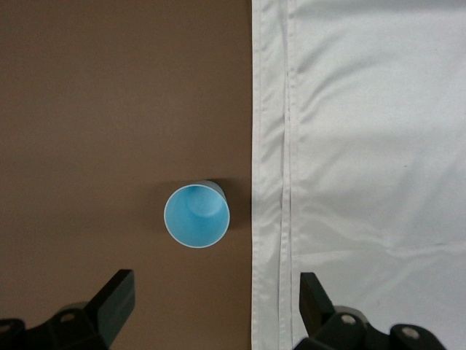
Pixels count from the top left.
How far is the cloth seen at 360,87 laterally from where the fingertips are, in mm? 177 millimetres right
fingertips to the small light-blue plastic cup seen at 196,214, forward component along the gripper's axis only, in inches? 9.7 inches
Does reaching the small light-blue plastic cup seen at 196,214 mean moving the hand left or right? Left
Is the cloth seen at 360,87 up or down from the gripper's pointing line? Up
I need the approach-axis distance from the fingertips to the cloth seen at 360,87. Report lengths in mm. 227 millimetres
